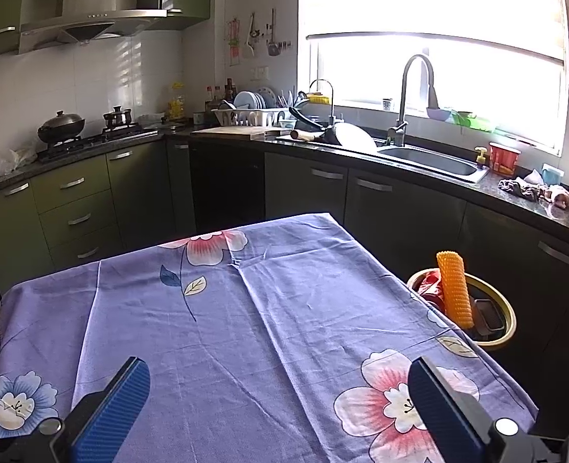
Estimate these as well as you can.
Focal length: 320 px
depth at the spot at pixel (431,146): 1.298 m
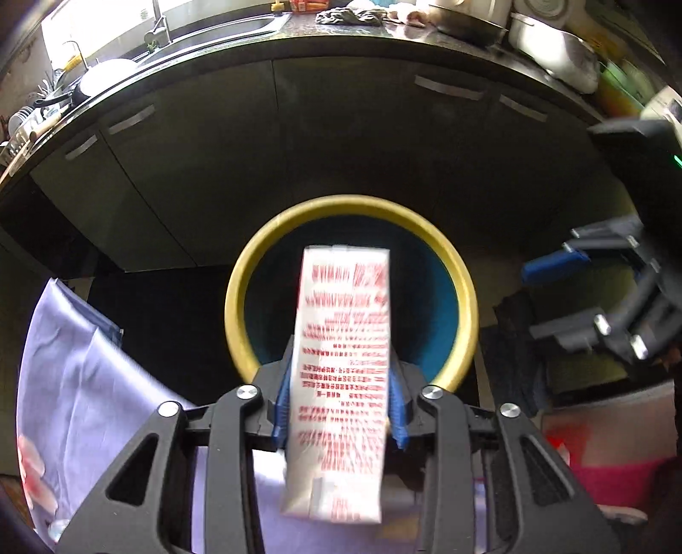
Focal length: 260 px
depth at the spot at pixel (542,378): 0.745 m
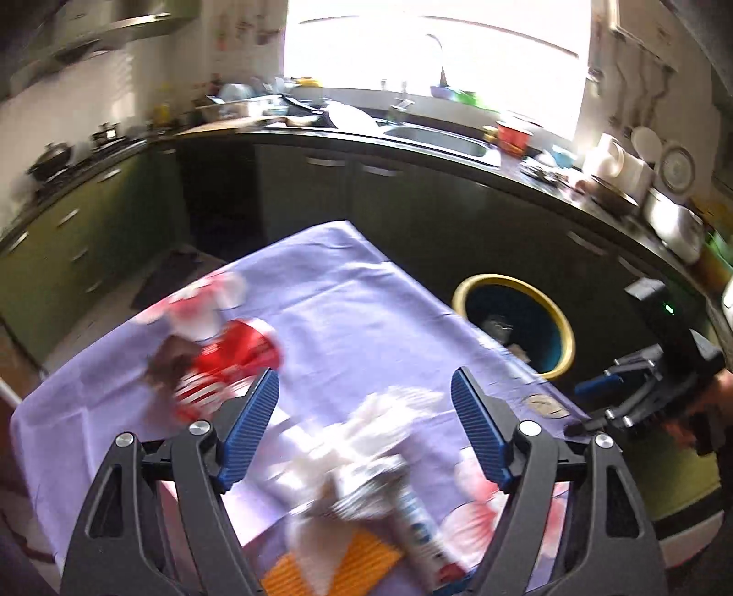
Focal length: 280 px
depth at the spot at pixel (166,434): 0.203 m
